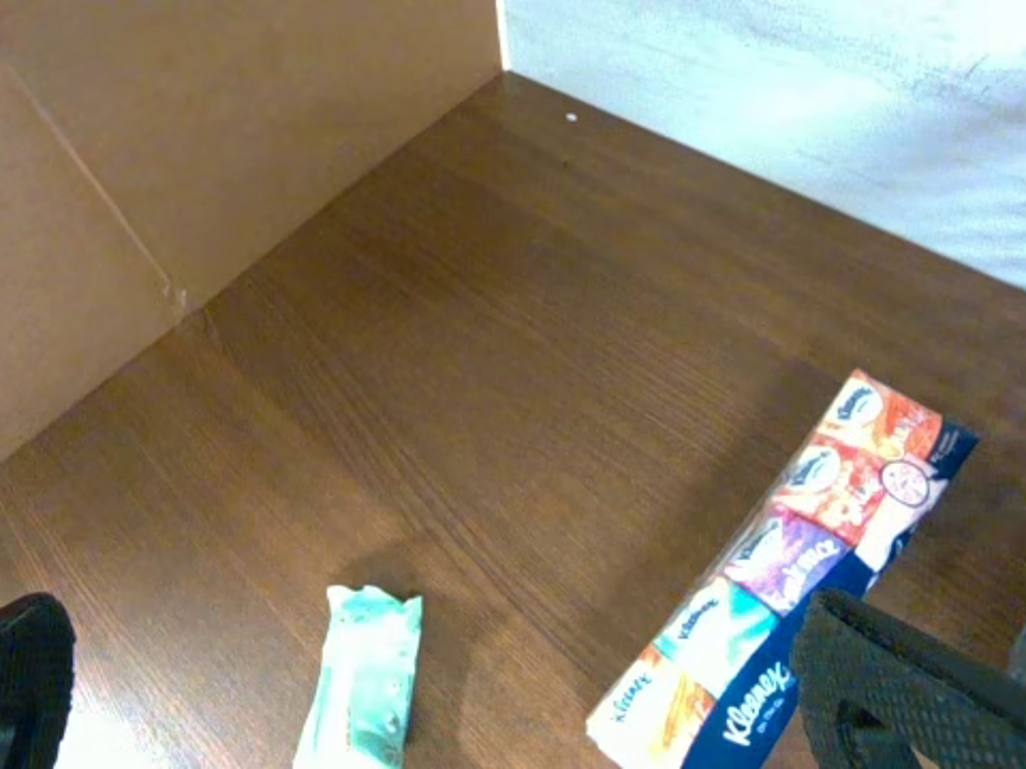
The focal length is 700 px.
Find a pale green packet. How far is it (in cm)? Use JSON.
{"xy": [362, 703], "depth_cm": 38.1}
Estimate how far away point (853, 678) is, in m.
0.078
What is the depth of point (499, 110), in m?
0.706
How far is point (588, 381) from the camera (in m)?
0.516
